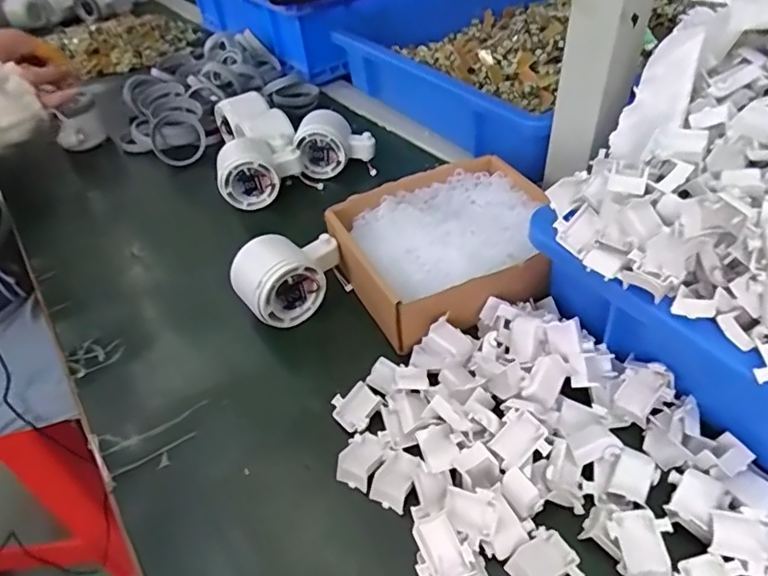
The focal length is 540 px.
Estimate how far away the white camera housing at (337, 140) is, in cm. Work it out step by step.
Edge pixels: (293, 143), (375, 143)
Real size ≈ 8.8 cm
Size in the image = 375 - 293 = 82 px
Depth = focal length · real size / size in the image = 540 · 8.8 / 82 = 58.0 cm
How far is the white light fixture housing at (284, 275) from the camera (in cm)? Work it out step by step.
Edge pixels: (231, 264), (338, 263)
Real size ≈ 8.3 cm
Size in the image = √((338 - 231)² + (264 - 263)²) = 107 px
Depth = focal length · real size / size in the image = 540 · 8.3 / 107 = 41.9 cm
